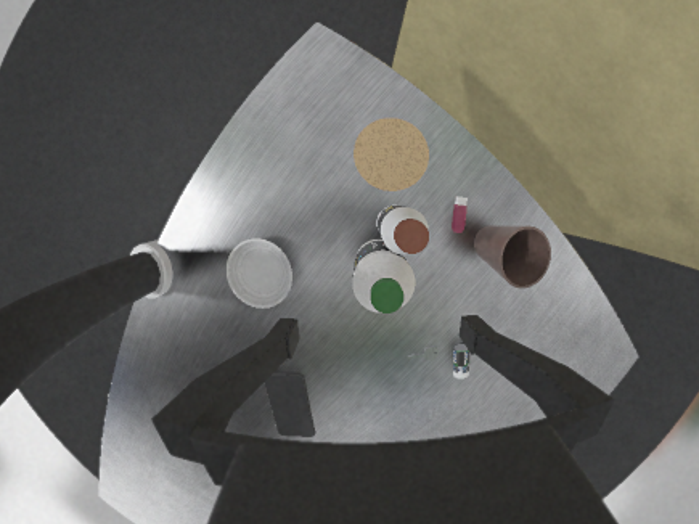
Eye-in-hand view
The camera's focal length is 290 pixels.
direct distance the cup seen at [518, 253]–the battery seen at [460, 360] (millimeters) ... 178
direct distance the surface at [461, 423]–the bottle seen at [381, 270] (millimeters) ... 382
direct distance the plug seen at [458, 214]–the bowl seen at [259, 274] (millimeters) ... 285
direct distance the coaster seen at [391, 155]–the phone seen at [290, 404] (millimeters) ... 416
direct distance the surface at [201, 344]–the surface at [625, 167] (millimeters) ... 927
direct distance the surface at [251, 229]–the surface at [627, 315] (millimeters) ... 2071
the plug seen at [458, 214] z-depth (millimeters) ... 360
